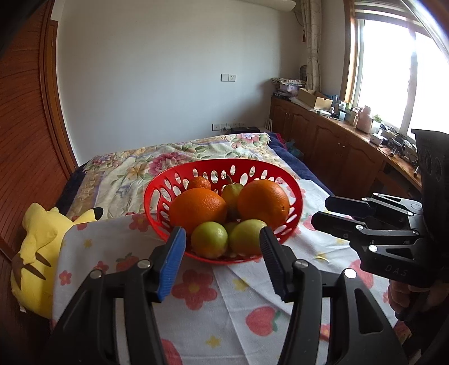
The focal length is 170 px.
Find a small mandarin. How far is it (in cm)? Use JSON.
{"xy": [199, 182], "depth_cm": 32.8}
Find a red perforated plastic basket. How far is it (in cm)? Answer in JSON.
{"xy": [157, 196], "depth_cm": 29.8}
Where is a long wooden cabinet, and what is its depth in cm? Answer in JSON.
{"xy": [336, 146], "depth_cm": 121.1}
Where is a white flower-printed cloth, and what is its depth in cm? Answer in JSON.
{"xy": [224, 308], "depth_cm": 20.7}
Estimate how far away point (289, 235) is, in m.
0.207
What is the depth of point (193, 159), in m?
1.053
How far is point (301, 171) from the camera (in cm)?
100.7
